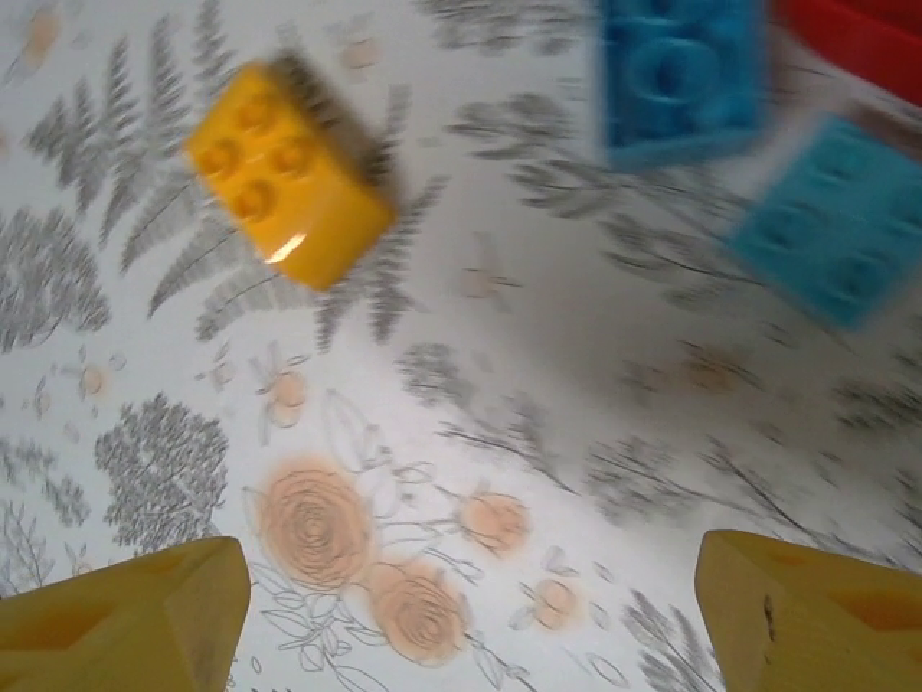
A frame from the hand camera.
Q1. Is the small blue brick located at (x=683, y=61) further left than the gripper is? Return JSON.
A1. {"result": false}

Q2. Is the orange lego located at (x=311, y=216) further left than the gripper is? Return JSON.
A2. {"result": true}

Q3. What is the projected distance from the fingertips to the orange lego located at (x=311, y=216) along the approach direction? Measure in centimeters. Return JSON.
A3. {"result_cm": 7.7}

